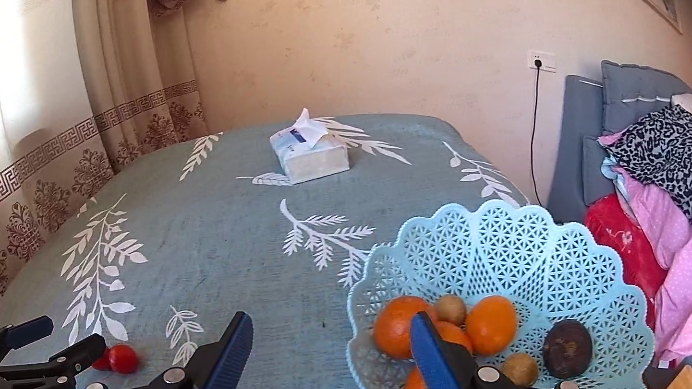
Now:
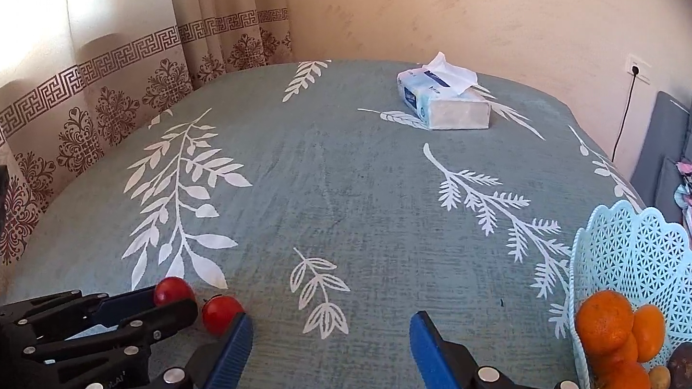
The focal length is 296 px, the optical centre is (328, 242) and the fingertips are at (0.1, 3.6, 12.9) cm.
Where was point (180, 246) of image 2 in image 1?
[99, 313]
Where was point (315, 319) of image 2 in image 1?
[180, 354]
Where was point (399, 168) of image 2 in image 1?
[257, 226]
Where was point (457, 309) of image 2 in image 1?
[283, 335]
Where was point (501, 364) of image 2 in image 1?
[317, 375]
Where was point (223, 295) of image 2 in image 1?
[120, 343]
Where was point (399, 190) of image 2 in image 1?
[252, 246]
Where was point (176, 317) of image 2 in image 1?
[87, 352]
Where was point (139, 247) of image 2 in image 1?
[73, 317]
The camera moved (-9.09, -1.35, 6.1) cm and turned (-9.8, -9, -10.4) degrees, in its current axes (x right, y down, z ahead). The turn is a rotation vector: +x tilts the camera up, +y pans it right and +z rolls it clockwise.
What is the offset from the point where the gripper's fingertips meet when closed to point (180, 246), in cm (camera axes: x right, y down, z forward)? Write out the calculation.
Match in image 1: (99, 313)
Lens distortion: too large to triangulate
Depth ~ 23.2 cm
Right of the camera ~ -12.7 cm
Down from the camera ~ 0.3 cm
From the fingertips = (right, down, depth) - fingertips = (-12.7, 0.3, 23.2) - (0.1, 3.6, 12.9) = (-12.8, -3.3, 10.3) cm
If I closed now, would that point be between the fingertips? no
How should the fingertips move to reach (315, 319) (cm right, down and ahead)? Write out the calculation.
Match in image 1: (180, 354)
Lens distortion: too large to triangulate
Depth ~ 17.9 cm
Right of the camera = (x - centre x) * depth / focal length = (315 - 328) * 17.9 / 296 = -0.8 cm
Down from the camera = (y - centre y) * depth / focal length = (319 - 242) * 17.9 / 296 = 4.7 cm
From the fingertips = (right, down, depth) - fingertips = (-0.8, 4.7, 17.9) - (0.1, 3.6, 12.9) = (-0.9, 1.1, 5.0) cm
If I closed now, would that point be between the fingertips? no
